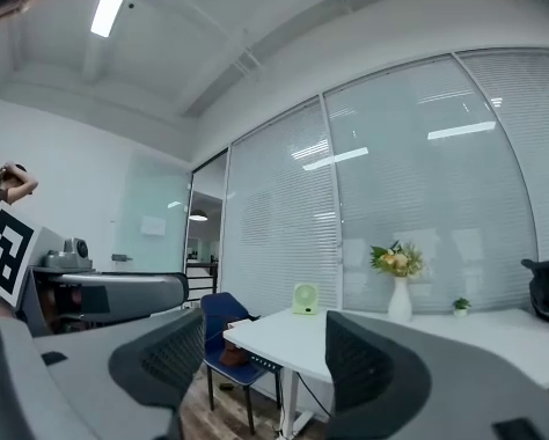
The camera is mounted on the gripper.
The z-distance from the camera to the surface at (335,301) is 0.905 m.
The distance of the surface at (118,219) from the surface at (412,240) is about 2.550 m.
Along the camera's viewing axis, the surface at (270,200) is 1.357 m out.
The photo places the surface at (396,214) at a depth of 0.815 m.
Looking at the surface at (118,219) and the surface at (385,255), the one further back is the surface at (118,219).
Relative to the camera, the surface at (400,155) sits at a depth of 0.841 m.
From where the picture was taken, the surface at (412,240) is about 0.743 m away.
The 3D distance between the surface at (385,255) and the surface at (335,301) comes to 0.413 m.
